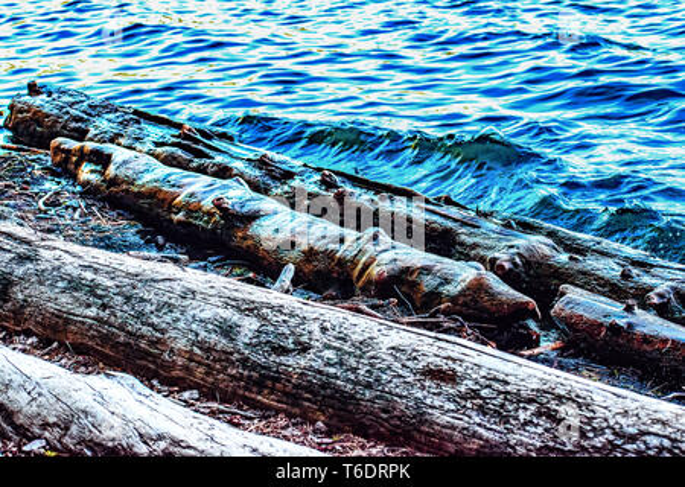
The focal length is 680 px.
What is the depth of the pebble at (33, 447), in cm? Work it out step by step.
Edge pixels: (22, 447), (47, 447)
Actual span ≈ 9.9 cm
Apparent span = 47 - 22 = 25 px
Depth = focal length * actual span / apparent span = 680 * 9.9 / 25 = 269.3 cm
